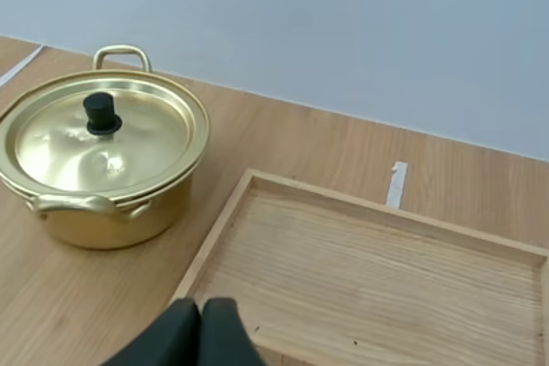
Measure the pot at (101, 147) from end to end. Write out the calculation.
True span ≈ 15.2 cm
Edges: (46, 83), (175, 220)
Span in the image = √((175 - 46)² + (220 - 83)²) = 188 px
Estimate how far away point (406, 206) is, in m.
0.453
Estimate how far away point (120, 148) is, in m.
0.378
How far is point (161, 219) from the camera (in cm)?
40.2
